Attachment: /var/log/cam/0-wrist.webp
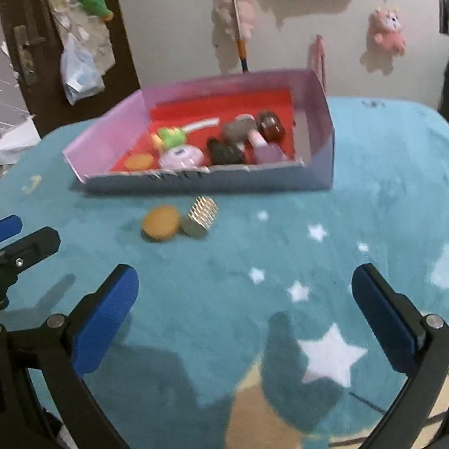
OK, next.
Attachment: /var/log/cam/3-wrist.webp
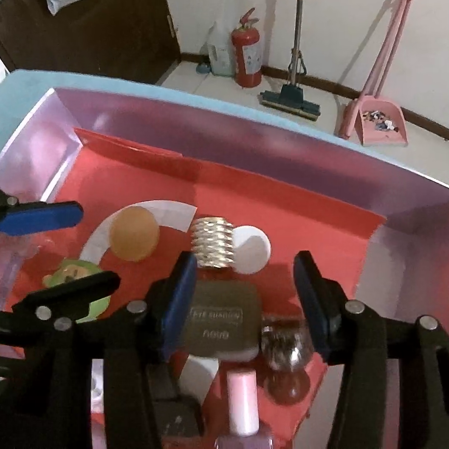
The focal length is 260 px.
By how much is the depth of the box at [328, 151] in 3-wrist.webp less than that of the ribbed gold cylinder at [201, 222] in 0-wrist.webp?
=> 3.5 inches
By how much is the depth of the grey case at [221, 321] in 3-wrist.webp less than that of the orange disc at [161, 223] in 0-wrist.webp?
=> 3.7 inches
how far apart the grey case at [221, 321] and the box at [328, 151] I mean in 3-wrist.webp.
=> 4.2 inches
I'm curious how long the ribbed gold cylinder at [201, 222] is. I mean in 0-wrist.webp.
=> 1.6 inches
